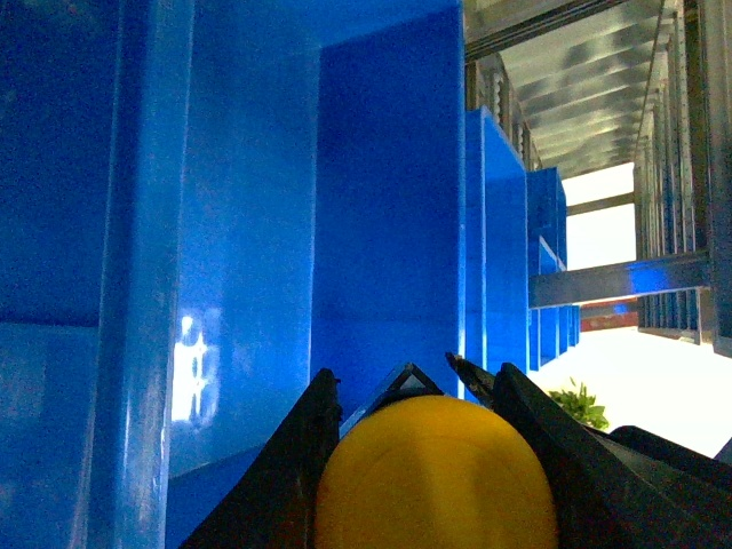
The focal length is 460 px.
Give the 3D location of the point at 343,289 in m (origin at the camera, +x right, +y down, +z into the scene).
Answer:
(-0.021, 0.009, 0.453)

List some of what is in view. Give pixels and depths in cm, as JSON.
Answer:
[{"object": "yellow button", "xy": [435, 474], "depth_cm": 6.9}]

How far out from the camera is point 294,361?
17.17 inches

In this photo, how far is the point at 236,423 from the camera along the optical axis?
1.203ft

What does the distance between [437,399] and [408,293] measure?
0.351 metres

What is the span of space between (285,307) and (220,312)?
0.080m

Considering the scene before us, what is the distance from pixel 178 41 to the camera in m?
0.129

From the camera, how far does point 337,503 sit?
2.76 inches

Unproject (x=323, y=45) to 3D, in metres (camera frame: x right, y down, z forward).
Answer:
(-0.045, -0.250, 0.483)

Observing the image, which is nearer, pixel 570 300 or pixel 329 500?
pixel 329 500

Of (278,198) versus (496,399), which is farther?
(278,198)

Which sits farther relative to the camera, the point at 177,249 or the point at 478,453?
the point at 177,249

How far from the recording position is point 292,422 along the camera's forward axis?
0.251ft

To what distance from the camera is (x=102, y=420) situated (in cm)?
11.2

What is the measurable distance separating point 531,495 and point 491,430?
0.011 metres

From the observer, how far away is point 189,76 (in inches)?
5.23

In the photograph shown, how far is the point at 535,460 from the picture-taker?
0.071 metres

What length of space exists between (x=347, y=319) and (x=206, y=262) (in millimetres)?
155
